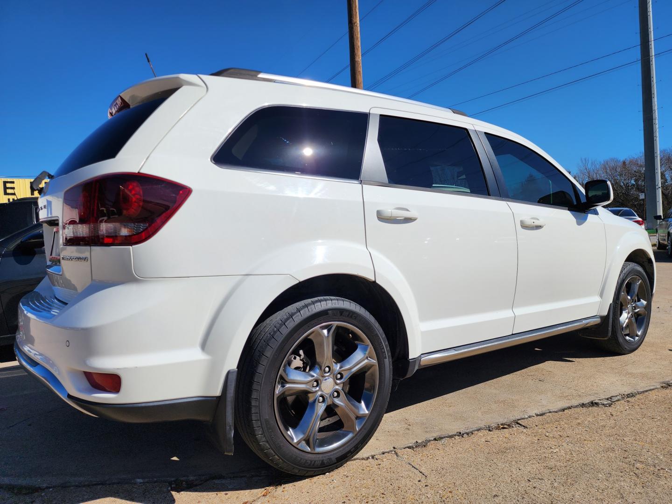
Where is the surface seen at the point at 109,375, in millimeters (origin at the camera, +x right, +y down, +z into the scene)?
(-863, 470, 1912)

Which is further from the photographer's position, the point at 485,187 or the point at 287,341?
the point at 485,187

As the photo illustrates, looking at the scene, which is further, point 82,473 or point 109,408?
point 82,473

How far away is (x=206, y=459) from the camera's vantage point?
258cm

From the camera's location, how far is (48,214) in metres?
2.48

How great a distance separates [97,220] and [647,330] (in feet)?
16.5

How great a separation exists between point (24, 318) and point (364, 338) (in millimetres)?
1682

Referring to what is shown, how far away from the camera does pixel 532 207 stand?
3.45 metres

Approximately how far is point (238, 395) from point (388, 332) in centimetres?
96

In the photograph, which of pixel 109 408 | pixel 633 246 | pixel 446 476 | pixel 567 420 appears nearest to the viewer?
pixel 109 408

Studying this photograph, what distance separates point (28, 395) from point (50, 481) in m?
1.62

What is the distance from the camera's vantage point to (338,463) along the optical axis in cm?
239

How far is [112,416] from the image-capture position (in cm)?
195

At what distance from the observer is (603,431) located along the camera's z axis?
9.12 feet

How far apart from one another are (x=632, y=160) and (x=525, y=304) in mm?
57009

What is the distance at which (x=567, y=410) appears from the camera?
122 inches

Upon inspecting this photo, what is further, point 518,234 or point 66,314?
point 518,234

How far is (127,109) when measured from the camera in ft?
8.10

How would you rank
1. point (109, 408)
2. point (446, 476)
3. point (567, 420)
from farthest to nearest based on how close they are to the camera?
point (567, 420) → point (446, 476) → point (109, 408)

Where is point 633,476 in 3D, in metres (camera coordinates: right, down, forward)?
(1.37, 1.03, 2.30)

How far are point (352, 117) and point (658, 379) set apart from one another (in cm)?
296

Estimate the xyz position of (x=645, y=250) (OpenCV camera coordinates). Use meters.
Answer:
(2.77, -0.01, 4.50)

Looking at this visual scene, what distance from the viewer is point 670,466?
2387mm
